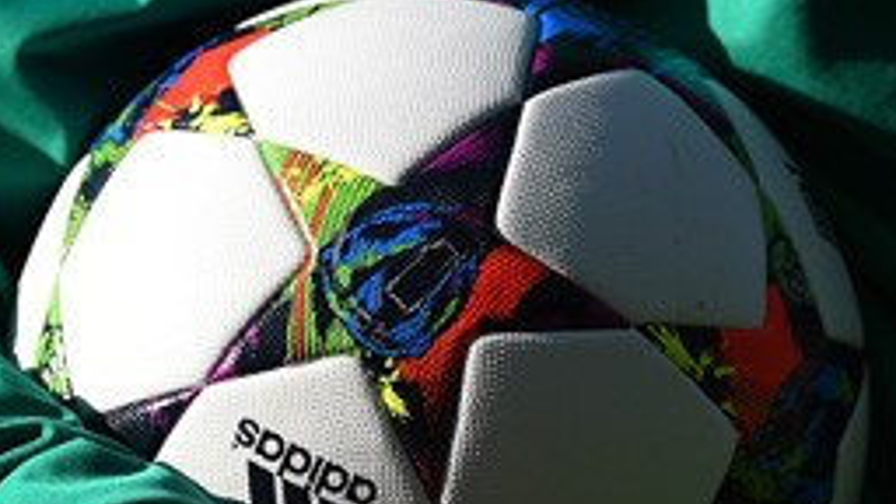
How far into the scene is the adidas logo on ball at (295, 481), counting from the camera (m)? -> about 1.37 metres
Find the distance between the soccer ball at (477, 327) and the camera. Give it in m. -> about 1.39 metres
